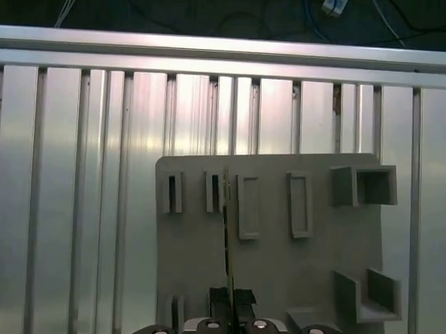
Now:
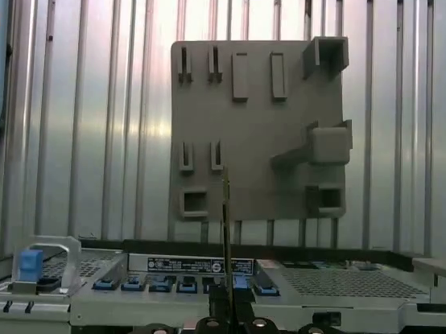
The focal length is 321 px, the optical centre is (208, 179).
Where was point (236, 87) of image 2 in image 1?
[243, 223]
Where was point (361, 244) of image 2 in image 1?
out of view
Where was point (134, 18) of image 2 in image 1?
[106, 122]
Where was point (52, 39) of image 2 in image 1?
out of view
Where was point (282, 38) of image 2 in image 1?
[303, 147]
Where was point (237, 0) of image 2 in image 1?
[243, 96]
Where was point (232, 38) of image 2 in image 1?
[237, 148]
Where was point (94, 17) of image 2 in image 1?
[54, 120]
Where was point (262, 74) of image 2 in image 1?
[277, 201]
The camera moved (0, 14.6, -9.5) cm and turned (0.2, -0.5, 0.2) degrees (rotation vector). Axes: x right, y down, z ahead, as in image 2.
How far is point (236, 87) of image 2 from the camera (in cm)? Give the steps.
Match in image 1: (243, 223)
Lens distortion: small
Corrected for the turn = (243, 223) rotated by (-0.2, 0.5, -0.2) degrees = (246, 224)
Shift in y = 224 − 87 = 137 px
Pixels from centre = 224 − 179 = 45 px
Depth = (focal length × move down − pixels from centre × move ahead) / shift = (321 × 14.6 − 45 × (-9.5)) / 137 = (4686.6 − (-427.5)) / 137 = 5114.1 / 137 = 37.3 cm
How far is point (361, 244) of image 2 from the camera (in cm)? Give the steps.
Match in image 1: out of view, so can't triangulate
Depth by eye ≈ 38.6 cm
